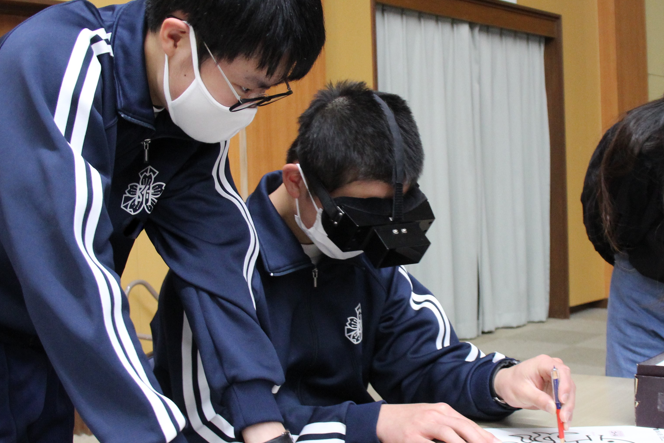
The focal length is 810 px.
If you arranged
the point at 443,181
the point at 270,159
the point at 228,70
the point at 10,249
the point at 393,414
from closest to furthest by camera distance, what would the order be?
the point at 10,249
the point at 228,70
the point at 393,414
the point at 270,159
the point at 443,181

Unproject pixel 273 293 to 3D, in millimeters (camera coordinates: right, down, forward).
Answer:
(-96, 120, 1361)

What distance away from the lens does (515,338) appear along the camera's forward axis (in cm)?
516

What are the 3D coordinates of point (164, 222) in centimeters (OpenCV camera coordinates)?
(-23, 0, 116)

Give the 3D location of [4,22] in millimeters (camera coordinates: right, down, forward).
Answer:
(-1337, -815, 3478)

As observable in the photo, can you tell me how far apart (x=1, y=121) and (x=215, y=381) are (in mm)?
447

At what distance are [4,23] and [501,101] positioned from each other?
3.23 metres

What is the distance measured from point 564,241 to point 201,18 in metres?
5.26

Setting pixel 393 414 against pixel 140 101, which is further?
pixel 393 414

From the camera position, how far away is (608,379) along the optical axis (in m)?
1.55

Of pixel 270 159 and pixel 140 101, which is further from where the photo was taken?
pixel 270 159

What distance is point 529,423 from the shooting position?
4.27ft

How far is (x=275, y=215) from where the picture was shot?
54.2 inches

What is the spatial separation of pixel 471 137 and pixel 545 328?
142 centimetres

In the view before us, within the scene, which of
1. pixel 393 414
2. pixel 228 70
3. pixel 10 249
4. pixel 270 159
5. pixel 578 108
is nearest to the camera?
pixel 10 249

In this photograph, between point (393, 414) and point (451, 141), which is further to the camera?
point (451, 141)

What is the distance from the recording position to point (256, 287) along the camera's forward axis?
4.33ft

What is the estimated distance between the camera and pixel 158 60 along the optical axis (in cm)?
102

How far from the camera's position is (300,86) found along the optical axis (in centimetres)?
404

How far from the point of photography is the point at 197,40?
3.26ft

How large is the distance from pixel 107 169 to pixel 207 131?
15 centimetres

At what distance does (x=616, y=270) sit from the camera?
1722 millimetres

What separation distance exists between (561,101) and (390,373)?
4.79 m
